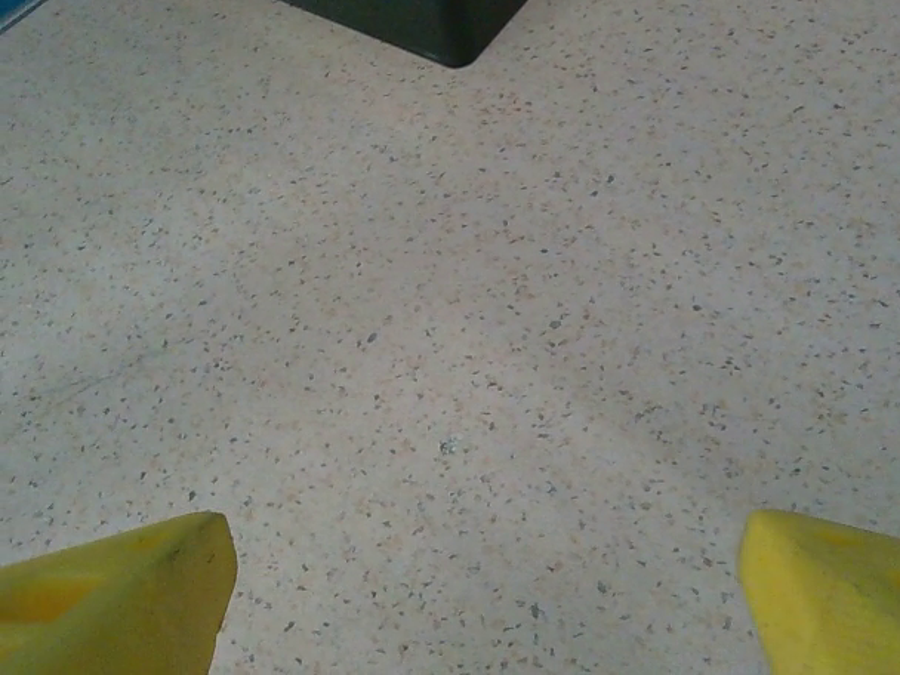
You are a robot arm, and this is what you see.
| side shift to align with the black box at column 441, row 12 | Left 2 centimetres |
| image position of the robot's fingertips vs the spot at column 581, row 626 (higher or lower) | Higher |
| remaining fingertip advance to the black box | 28 centimetres |
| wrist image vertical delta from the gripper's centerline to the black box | Up 9 centimetres |
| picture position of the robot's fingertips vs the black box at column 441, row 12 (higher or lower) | Lower |
